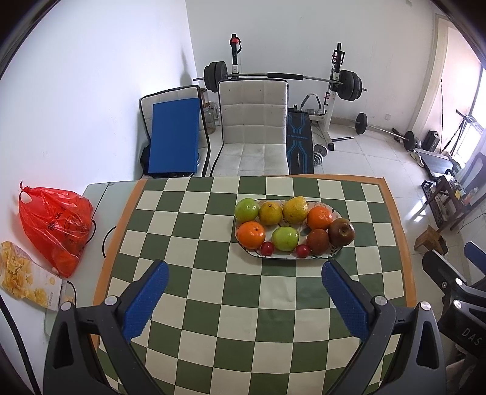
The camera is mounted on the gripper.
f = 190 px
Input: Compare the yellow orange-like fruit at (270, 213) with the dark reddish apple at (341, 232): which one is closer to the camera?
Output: The dark reddish apple
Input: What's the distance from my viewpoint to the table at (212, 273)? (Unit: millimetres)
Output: 396 mm
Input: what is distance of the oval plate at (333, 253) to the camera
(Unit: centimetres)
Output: 38 cm
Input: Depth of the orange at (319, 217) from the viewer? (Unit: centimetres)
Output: 40 cm
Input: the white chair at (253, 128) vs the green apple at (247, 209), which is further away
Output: The white chair
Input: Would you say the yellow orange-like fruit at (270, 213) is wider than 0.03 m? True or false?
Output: True
